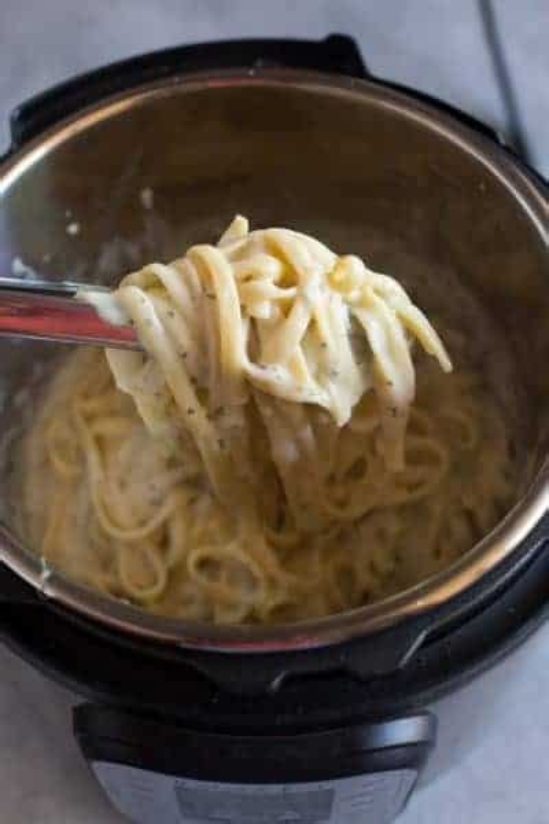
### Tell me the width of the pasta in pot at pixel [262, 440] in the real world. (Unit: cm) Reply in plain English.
Best guess: 21.5cm.

